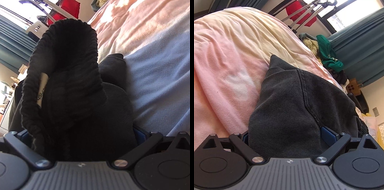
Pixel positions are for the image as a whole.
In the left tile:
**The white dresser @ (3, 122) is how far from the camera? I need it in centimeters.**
108.7 centimeters

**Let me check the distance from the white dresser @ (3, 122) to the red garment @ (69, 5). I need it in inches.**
52.1 inches

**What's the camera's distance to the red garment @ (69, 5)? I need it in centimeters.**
105.8 centimeters

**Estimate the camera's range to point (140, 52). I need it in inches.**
7.8 inches

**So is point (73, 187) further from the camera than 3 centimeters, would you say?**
Yes

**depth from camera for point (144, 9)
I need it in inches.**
9.8 inches

